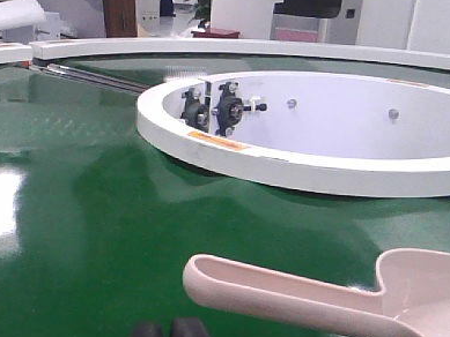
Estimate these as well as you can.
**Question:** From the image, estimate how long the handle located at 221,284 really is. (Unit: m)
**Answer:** 0.121

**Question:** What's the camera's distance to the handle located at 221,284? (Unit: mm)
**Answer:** 286

